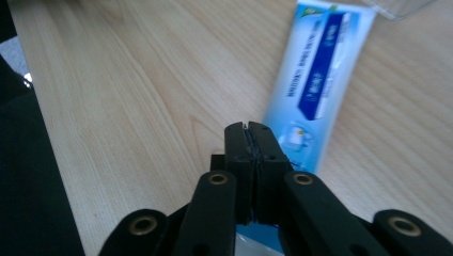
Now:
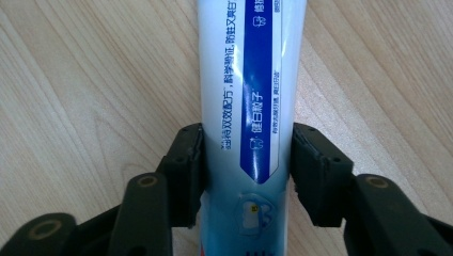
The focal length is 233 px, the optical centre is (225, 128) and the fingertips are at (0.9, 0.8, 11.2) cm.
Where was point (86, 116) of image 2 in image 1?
[185, 119]
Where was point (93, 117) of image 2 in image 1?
[191, 119]
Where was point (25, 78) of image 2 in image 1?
[146, 98]
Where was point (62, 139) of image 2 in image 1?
[167, 135]
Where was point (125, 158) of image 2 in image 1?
[213, 145]
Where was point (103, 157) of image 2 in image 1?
[196, 145]
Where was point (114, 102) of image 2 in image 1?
[207, 109]
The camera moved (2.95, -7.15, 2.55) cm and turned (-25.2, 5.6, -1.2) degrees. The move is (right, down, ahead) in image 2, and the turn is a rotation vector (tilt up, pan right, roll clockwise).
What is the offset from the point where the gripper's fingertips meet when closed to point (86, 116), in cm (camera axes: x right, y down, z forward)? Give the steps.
Same point in image 1: (185, 119)
Lens distortion: small
With the camera's turn undone = (185, 119) rotated by (25.2, -5.6, 1.2) degrees = (155, 4)
Disparity in y = 4 - 116 = -112 px
Pixels from centre = 4 - 128 = -124 px
Depth = (focal length * move down - pixels from centre * move ahead) / disparity = (233 * (-7.15) - (-124) * 2.55) / (-112) = (-1665.95 - (-316.2)) / (-112) = -1349.75 / (-112) = 12.1 cm
Right of the camera = (x - centre x) * depth / focal length = (86 - 225) * 12.1 / 233 = -7.2 cm
Down from the camera = (y - centre y) * depth / focal length = (116 - 128) * 12.1 / 233 = -0.6 cm
From the fingertips = (right, down, depth) - fingertips = (-7.2, -0.6, 12.1) - (0.9, 0.8, 11.2) = (-8.1, -1.4, 0.9) cm
Between the fingers? no
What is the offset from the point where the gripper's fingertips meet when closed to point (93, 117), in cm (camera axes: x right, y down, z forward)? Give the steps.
Same point in image 1: (191, 119)
Lens distortion: small
With the camera's turn undone = (191, 119) rotated by (25.2, -5.6, 1.2) degrees = (162, 4)
Disparity in y = 4 - 117 = -113 px
Pixels from centre = 4 - 128 = -124 px
Depth = (focal length * move down - pixels from centre * move ahead) / disparity = (233 * (-7.15) - (-124) * 2.55) / (-113) = (-1665.95 - (-316.2)) / (-113) = -1349.75 / (-113) = 11.9 cm
Right of the camera = (x - centre x) * depth / focal length = (93 - 225) * 11.9 / 233 = -6.7 cm
Down from the camera = (y - centre y) * depth / focal length = (117 - 128) * 11.9 / 233 = -0.6 cm
From the fingertips = (right, down, depth) - fingertips = (-6.7, -0.6, 11.9) - (0.9, 0.8, 11.2) = (-7.6, -1.4, 0.7) cm
Between the fingers? no
